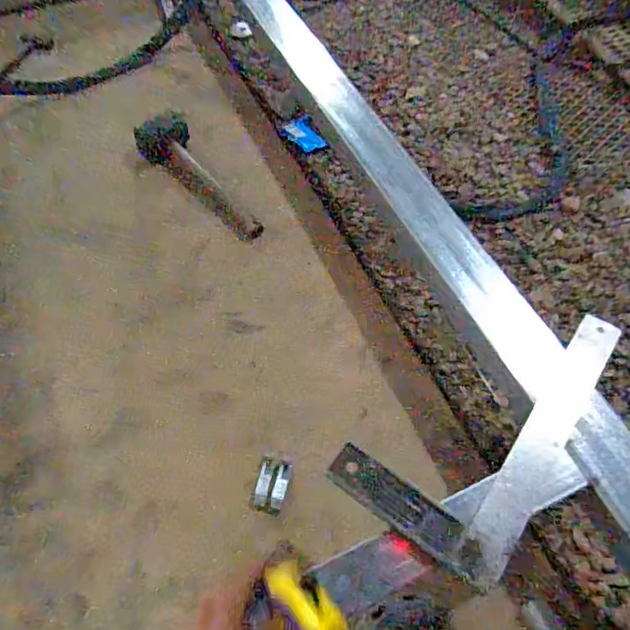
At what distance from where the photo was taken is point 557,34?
1187 mm

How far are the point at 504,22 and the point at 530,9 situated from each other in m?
0.069

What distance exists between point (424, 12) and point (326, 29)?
0.245m

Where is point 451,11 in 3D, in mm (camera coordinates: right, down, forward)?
(333, -743, 1213)

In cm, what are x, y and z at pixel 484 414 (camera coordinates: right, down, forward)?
(25.4, 14.9, 74.3)

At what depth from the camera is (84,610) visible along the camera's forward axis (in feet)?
1.887

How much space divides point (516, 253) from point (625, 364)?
0.254m

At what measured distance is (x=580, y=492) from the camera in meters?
0.506

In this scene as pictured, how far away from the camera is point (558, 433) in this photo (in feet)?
1.746

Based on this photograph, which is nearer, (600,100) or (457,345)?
(457,345)

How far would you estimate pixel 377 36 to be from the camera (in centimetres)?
118.7

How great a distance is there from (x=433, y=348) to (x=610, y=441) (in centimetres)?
31.2

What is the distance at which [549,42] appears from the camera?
46.71 inches

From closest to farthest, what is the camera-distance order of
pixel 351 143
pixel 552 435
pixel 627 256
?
pixel 552 435, pixel 351 143, pixel 627 256

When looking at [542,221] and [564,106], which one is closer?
[542,221]

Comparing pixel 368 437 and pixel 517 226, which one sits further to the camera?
pixel 517 226

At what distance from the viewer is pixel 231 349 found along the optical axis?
2.471 ft

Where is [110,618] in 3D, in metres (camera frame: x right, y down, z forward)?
(-0.239, 0.353, 0.576)

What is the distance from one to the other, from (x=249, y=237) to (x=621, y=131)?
79.9 cm

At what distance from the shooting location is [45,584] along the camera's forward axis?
576mm

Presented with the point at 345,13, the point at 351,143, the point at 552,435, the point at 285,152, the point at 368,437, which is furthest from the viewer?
the point at 345,13

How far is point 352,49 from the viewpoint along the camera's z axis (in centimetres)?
118.2

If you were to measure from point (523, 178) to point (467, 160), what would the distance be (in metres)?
0.114
